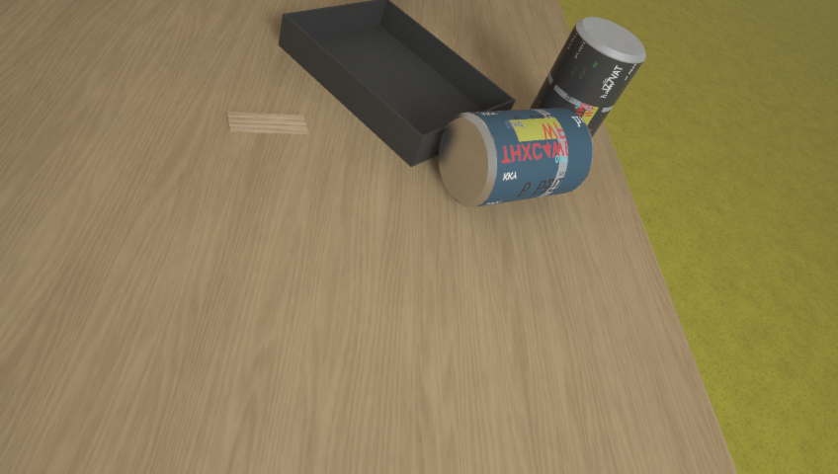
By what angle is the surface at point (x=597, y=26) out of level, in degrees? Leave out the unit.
0
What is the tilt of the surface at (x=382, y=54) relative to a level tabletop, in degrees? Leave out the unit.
0
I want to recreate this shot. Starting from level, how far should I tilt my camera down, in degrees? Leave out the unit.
45
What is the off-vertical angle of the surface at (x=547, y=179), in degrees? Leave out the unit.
11
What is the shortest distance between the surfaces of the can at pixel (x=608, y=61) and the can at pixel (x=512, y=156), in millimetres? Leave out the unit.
7
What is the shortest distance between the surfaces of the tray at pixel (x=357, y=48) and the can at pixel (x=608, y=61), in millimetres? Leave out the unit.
16
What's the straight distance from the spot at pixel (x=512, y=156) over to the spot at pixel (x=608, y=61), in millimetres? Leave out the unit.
127
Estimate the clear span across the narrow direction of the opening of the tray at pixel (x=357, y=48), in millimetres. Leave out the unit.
129
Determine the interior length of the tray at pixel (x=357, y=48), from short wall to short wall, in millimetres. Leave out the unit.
182
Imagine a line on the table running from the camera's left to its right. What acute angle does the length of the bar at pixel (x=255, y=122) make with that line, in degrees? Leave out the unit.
18
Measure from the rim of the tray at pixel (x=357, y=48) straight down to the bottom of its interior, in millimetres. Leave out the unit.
30
